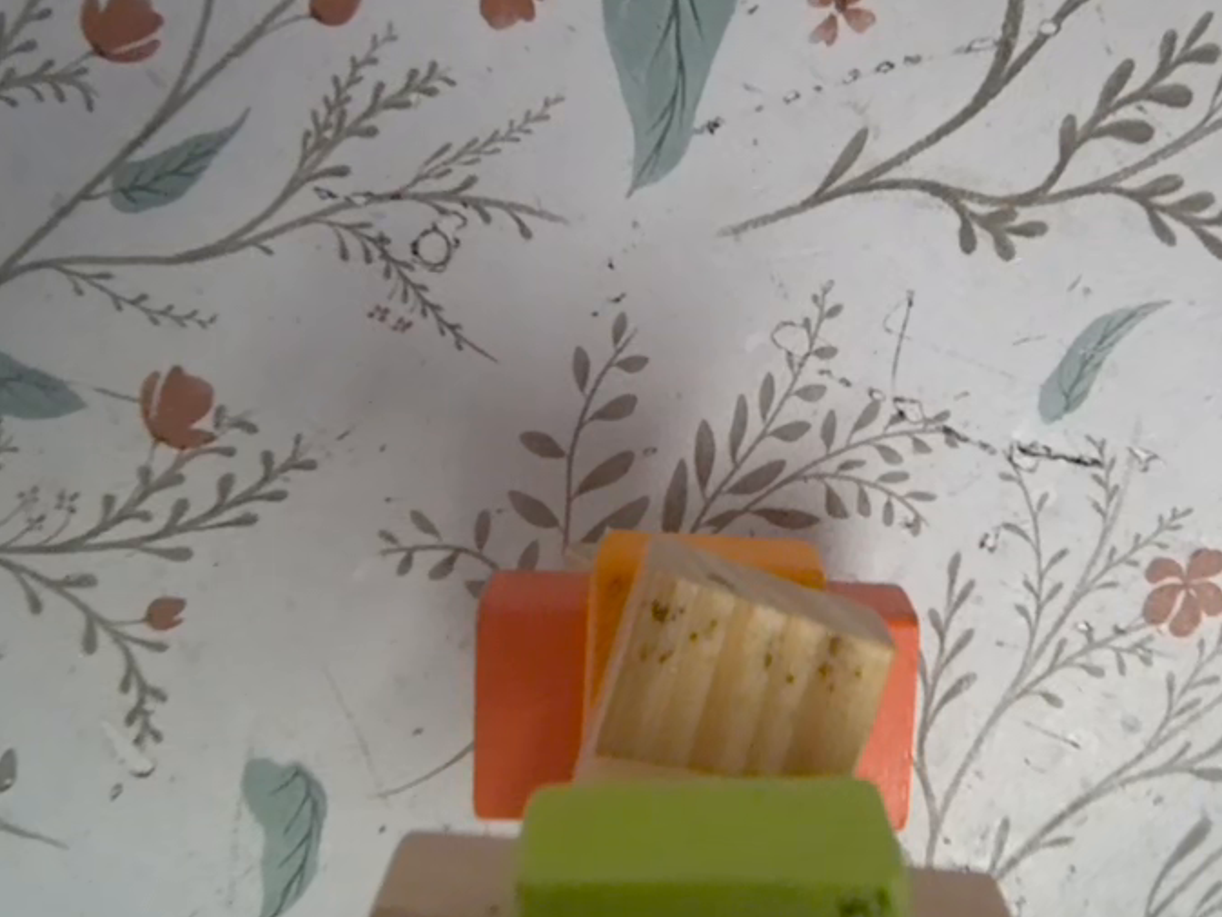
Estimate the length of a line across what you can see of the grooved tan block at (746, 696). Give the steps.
Real span ≈ 3.0 cm
Edges: (610, 654), (870, 736)
Span in the image = √((870 − 610)² + (736 − 654)²) = 273 px
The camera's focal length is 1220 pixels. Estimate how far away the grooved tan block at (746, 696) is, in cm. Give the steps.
Depth = focal length × real span / span in the image = 1220 × 3.0 / 273 = 13.4 cm
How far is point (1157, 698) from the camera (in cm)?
20.0
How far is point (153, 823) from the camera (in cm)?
19.8
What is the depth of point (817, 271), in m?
0.188
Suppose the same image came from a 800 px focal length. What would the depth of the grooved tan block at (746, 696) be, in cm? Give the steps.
Depth = focal length × real span / span in the image = 800 × 3.0 / 273 = 8.8 cm
